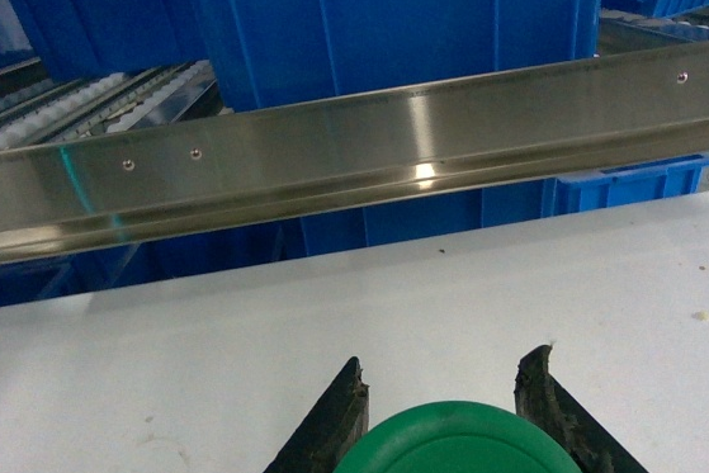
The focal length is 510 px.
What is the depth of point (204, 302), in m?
0.500
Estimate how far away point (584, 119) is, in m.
0.428
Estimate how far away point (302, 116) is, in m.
0.399
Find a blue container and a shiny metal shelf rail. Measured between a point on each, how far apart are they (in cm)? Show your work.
Blue container: at (305, 20), depth: about 38.7 cm
Shiny metal shelf rail: at (189, 184), depth: about 42.8 cm
Gap in the image plane: about 15.9 cm
Depth gap = 42.8 - 38.7 = 4.1 cm
Total distance = sqrt(gap in the image plane^2 + depth gap^2) = sqrt(15.9^2 + 4.1^2) = 16.4 cm
